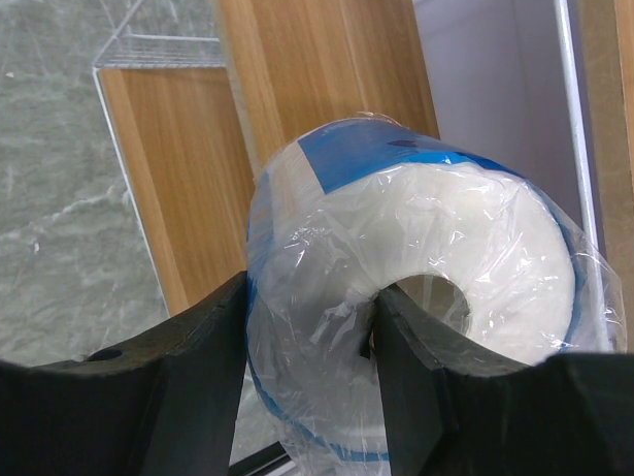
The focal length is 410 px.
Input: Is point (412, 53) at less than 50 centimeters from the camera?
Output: yes
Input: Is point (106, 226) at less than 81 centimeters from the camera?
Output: yes
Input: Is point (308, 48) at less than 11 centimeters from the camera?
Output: no
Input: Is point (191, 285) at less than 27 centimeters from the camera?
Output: no
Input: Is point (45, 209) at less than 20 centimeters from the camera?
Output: no
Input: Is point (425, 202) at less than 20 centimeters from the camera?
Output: yes
